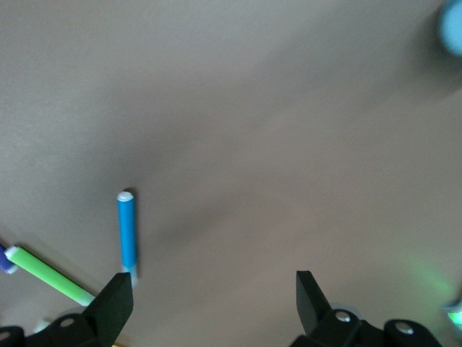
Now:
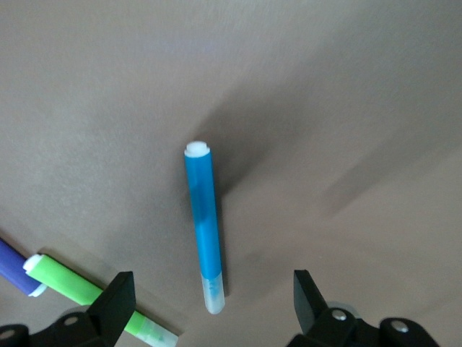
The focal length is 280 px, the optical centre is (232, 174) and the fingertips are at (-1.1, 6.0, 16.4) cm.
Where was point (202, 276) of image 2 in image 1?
[122, 265]
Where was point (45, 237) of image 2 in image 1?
[20, 235]
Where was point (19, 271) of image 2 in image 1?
[1, 256]
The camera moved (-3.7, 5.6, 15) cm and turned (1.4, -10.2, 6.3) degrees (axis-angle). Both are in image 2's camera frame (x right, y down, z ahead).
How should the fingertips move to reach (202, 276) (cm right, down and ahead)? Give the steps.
In image 1: (122, 265)
Lens distortion: small, but the parallax is too slight for a reliable depth
Estimated depth ~ 20.5 cm
Right of the camera = (x - centre x) * depth / focal length = (202 - 232) * 20.5 / 280 = -2.2 cm
Down from the camera = (y - centre y) * depth / focal length = (276 - 174) * 20.5 / 280 = 7.5 cm
Offset = (right, down, depth) - fingertips = (-2.2, 7.5, 20.5) - (-1.1, 6.0, 16.4) = (-1.1, 1.5, 4.1) cm
Would the fingertips close on that exact spot? no
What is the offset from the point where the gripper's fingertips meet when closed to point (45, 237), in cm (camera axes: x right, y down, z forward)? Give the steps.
In image 1: (20, 235)
Lens distortion: too large to triangulate
Estimated depth ~ 20.0 cm
Right of the camera = (x - centre x) * depth / focal length = (45 - 232) * 20.0 / 280 = -13.4 cm
Down from the camera = (y - centre y) * depth / focal length = (237 - 174) * 20.0 / 280 = 4.5 cm
Offset = (right, down, depth) - fingertips = (-13.4, 4.5, 20.0) - (-1.1, 6.0, 16.4) = (-12.3, -1.5, 3.6) cm
Would the fingertips close on that exact spot? no
